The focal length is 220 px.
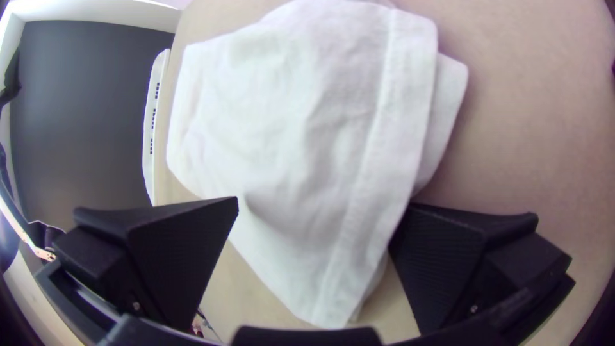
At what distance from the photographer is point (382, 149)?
0.250 feet

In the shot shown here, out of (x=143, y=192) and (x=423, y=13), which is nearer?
(x=423, y=13)

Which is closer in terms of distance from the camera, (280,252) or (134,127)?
(280,252)

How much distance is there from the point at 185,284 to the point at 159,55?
0.859 m

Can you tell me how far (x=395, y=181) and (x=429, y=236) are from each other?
0.024 meters

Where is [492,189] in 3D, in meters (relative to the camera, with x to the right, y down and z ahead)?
(0.081, 0.019, 0.070)

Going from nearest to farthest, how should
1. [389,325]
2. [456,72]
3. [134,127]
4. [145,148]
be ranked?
[456,72], [389,325], [145,148], [134,127]

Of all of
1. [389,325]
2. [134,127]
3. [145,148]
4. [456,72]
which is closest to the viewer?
[456,72]

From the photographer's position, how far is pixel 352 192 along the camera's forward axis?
7.9 centimetres

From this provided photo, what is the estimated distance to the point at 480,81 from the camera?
7.3 cm

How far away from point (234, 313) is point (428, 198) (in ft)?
0.992

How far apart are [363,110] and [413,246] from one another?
5.5 cm

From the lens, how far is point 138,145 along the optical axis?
1175 millimetres

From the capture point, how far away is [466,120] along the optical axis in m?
0.079

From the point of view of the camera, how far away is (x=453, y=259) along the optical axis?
46mm

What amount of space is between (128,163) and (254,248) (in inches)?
61.93

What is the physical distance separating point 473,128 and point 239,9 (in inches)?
10.04

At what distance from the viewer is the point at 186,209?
0.064m

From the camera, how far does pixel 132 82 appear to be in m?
1.074

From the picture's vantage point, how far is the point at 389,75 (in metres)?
0.076

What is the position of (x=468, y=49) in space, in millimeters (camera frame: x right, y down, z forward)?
(75, -45, 75)

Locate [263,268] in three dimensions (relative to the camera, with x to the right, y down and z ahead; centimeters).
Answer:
(-2.7, 7.5, 11.8)

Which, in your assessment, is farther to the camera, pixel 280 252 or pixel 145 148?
pixel 145 148
